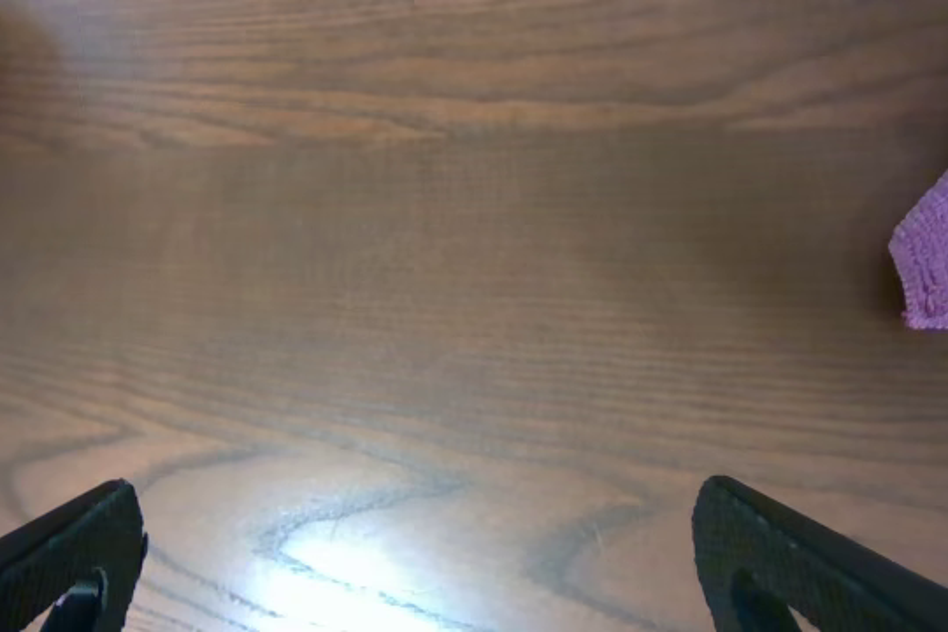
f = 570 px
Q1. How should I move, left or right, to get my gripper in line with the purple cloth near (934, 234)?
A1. right

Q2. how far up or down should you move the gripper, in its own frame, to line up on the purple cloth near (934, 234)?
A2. 0.5 cm up

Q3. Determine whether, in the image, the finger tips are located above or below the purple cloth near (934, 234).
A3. below

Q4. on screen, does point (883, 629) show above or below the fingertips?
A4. below

